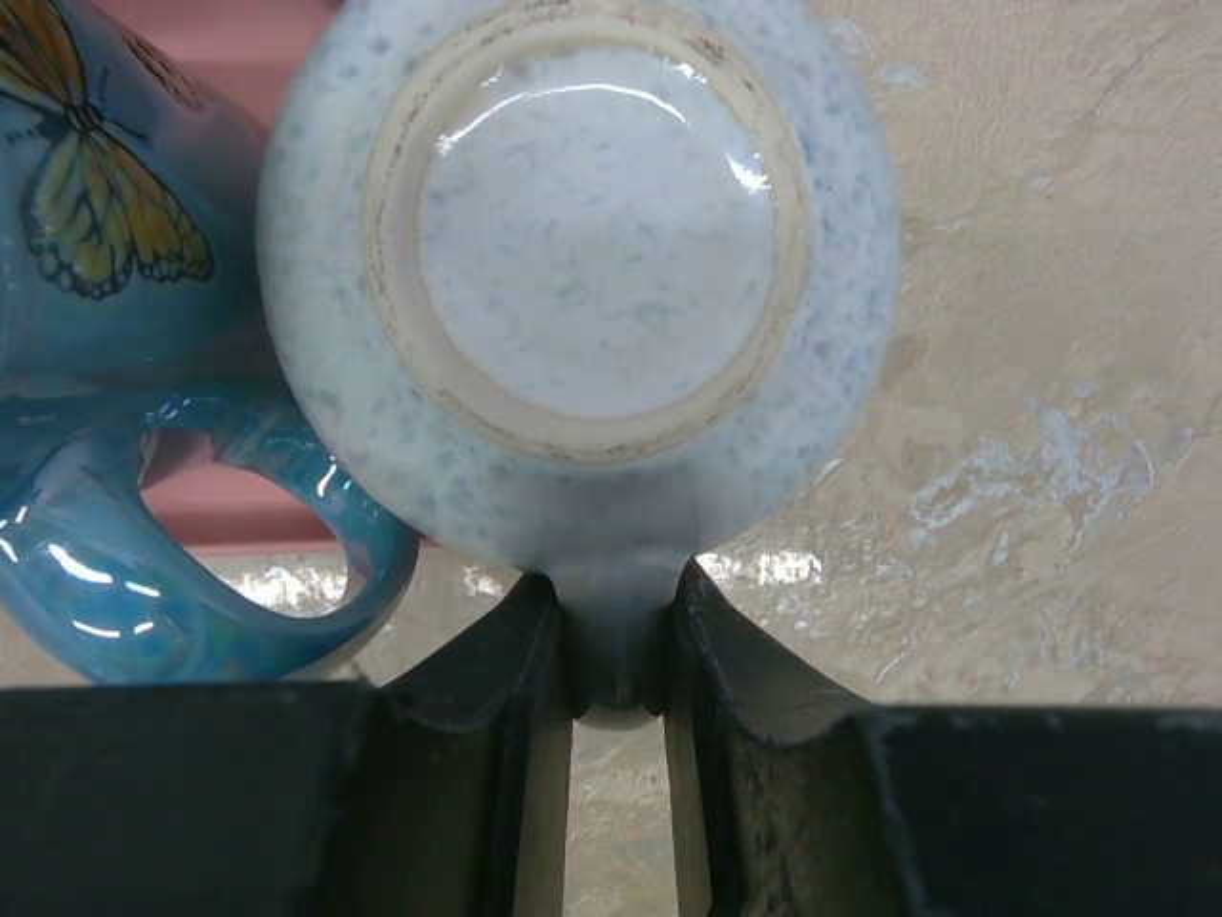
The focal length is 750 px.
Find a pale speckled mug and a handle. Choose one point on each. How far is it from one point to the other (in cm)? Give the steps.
Pale speckled mug: pixel (579, 239), depth ≈ 8.8 cm
Handle: pixel (96, 577), depth ≈ 8.2 cm
Difference across the image ≈ 6.6 cm
Depth difference = 8.8 - 8.2 = 0.6 cm
Distance = √(difference across the image² + depth difference²) = √(6.6² + 0.6²) = 6.6 cm
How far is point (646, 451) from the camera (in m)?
0.097
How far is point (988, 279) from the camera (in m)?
0.185
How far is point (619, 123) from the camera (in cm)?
8.6
